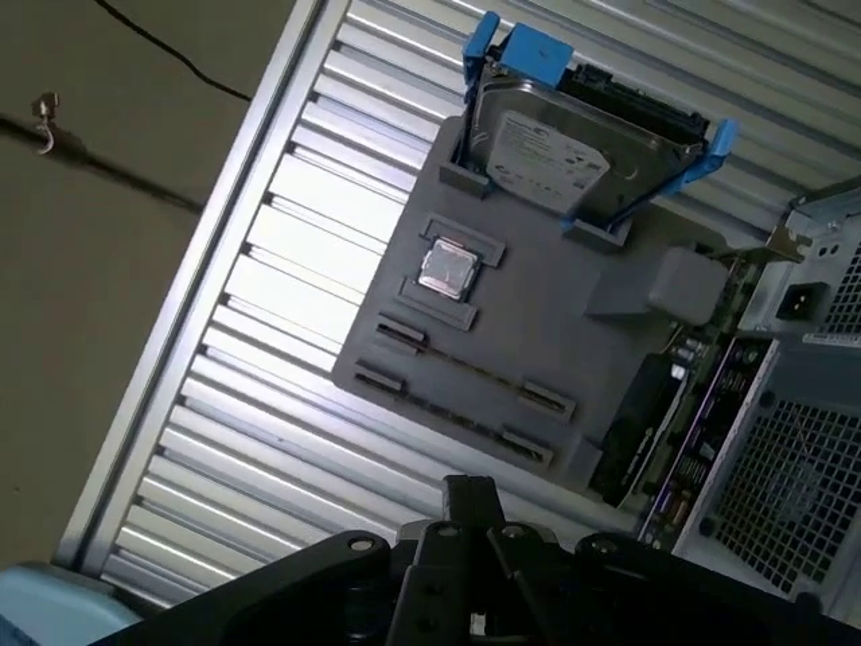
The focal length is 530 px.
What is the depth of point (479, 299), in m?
0.369
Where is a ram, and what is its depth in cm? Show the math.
Position in the image: (653, 396)
Endpoints: (601, 494), (669, 354)
Size in the image = √((669 − 601)² + (494 − 354)²) = 156 px
Actual size ≈ 9.2 cm
Distance from the camera = focal length × actual size / size in the image = 530 × 9.2 / 156 = 31.3 cm
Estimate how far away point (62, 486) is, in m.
1.176
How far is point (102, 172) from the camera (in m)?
1.151
